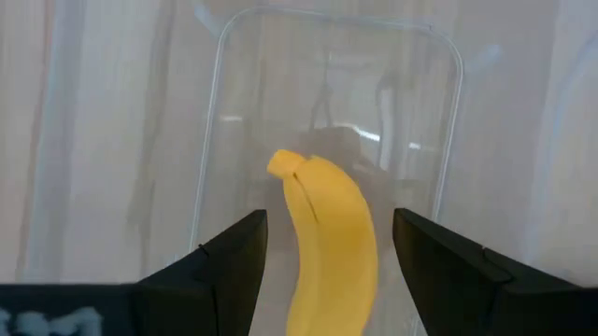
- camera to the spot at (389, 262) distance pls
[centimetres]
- ~15.2 centimetres.
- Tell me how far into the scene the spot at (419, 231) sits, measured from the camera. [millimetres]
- ~85 millimetres.
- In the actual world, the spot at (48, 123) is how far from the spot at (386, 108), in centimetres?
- ~17.6 centimetres.
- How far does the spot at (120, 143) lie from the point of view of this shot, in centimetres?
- ~15.7 centimetres.
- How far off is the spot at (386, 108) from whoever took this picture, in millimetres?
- ~149 millimetres.
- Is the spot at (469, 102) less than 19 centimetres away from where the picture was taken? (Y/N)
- Y.
